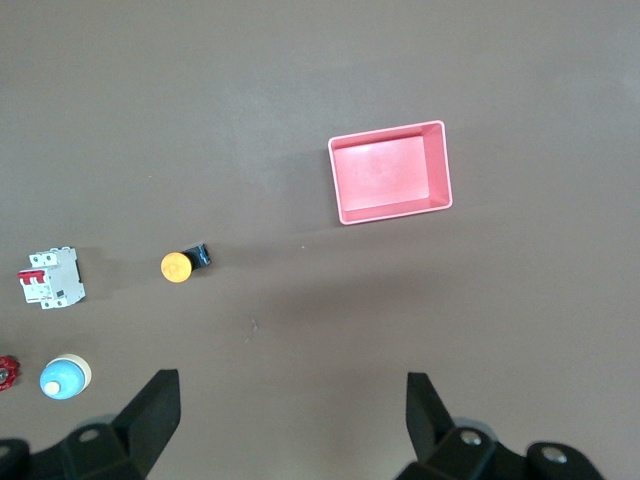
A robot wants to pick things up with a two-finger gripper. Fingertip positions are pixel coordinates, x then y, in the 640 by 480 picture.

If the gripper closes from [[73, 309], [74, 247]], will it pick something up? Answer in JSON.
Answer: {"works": false, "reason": "slips"}

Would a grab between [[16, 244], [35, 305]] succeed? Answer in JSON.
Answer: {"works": false, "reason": "slips"}

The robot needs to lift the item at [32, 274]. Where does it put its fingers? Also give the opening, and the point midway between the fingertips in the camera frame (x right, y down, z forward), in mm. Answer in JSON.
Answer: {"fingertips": [[49, 247], [59, 308]], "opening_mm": 88, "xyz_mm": [-372, 51, 532]}

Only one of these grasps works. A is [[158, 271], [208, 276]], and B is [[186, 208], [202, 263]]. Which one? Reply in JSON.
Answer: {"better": "A", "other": "finger_hits_object"}

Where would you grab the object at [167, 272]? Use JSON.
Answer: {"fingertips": [[170, 244], [196, 280]]}

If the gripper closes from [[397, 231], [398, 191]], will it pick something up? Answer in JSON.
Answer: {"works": true}

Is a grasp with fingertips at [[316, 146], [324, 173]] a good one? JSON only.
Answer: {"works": false, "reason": "slips"}

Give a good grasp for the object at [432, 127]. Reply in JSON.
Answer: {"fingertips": [[380, 123], [383, 144]]}

